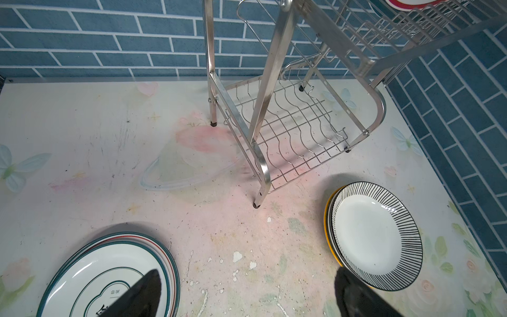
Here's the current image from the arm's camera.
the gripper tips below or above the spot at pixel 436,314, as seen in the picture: above
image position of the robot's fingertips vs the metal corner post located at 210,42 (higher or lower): lower
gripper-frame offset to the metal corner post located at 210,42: left: 6.0 cm, up: 13.0 cm and forward: 27.8 cm
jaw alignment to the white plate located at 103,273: left: 24.5 cm and down: 19.3 cm
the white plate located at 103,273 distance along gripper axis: 13.2 cm
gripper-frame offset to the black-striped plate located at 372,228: right: 28.2 cm, down: 20.3 cm and forward: 23.9 cm
